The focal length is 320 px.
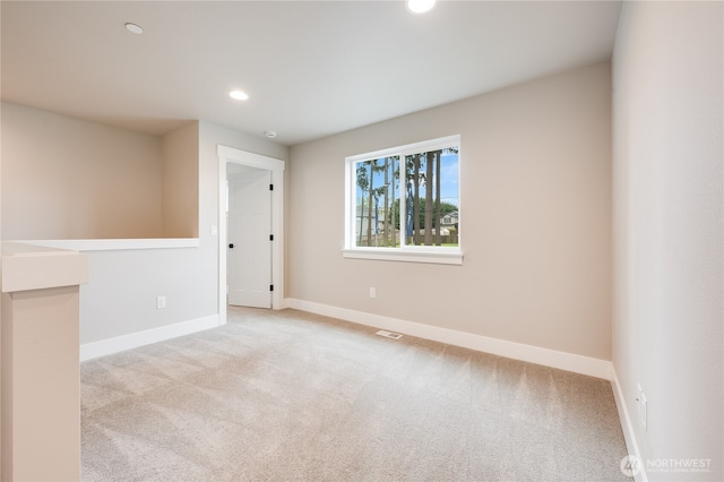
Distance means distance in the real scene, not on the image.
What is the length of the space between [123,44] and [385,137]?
7.81 feet

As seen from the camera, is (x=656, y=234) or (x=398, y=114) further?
(x=398, y=114)

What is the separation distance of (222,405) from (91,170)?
333 centimetres

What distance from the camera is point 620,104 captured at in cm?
191

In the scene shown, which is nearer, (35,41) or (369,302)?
(35,41)

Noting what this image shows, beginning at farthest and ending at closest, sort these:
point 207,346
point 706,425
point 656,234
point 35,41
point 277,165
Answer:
point 277,165, point 207,346, point 35,41, point 656,234, point 706,425

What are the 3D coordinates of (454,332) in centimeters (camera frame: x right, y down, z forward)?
(89, 88, 307)

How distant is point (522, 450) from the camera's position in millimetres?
1581

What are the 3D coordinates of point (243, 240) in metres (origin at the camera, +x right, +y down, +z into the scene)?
(-1.77, -0.01, 4.76)

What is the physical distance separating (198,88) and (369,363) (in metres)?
2.80

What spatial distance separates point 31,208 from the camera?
325 centimetres

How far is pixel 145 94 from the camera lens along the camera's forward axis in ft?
9.49

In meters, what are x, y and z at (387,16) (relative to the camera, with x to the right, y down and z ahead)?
(0.15, -1.31, 1.86)

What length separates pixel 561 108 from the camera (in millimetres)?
2482

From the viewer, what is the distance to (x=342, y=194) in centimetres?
401

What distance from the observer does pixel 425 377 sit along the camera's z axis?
239cm

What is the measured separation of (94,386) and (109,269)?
1.14m

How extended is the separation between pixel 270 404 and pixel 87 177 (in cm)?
350

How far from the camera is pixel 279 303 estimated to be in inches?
177

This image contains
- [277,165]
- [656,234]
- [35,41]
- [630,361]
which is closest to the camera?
[656,234]

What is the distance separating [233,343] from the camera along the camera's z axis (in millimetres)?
3139

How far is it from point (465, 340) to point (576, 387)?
949 millimetres

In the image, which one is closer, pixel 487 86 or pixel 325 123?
pixel 487 86
